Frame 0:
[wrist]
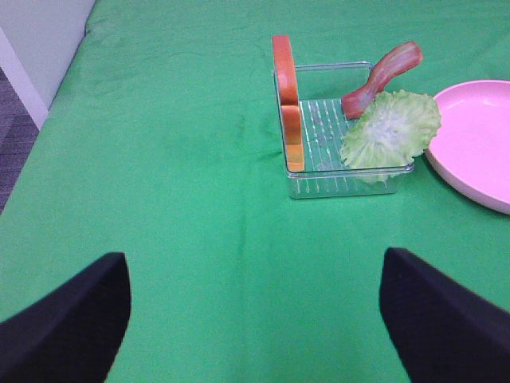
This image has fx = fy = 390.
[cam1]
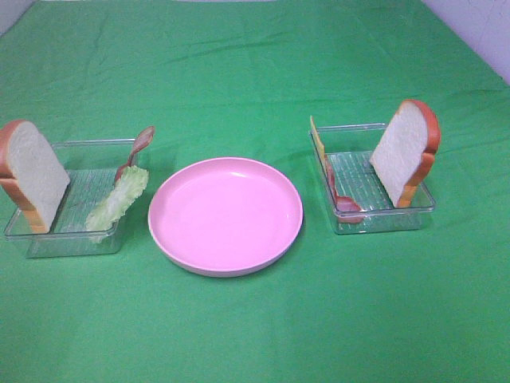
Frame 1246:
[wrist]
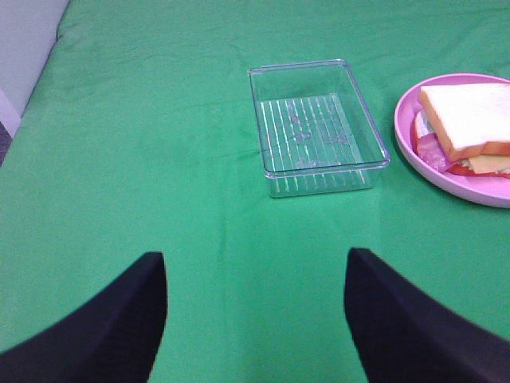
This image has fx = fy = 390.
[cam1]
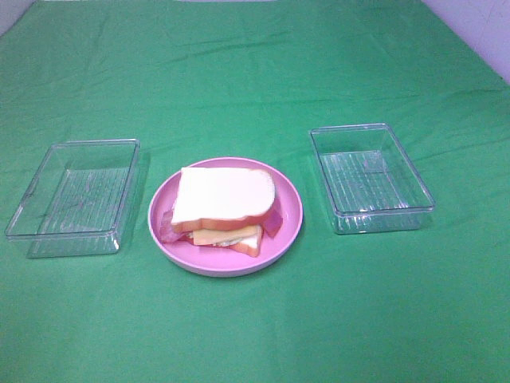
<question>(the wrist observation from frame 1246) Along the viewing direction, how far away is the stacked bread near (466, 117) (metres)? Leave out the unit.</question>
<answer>0.44</answer>
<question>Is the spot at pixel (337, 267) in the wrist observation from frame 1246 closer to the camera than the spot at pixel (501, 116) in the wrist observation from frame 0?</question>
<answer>Yes.</answer>
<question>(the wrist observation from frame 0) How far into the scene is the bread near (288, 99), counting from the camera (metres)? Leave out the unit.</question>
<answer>0.38</answer>
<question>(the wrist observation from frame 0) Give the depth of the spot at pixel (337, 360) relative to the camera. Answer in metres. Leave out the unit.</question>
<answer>0.33</answer>
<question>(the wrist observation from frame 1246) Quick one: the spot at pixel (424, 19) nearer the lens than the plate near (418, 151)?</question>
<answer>No.</answer>
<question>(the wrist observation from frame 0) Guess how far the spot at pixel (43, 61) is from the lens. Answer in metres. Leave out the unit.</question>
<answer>0.56</answer>
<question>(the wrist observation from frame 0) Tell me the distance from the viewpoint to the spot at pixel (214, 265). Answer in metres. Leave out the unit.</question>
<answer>0.39</answer>
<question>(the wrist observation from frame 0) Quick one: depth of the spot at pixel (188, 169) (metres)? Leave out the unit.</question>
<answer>0.48</answer>
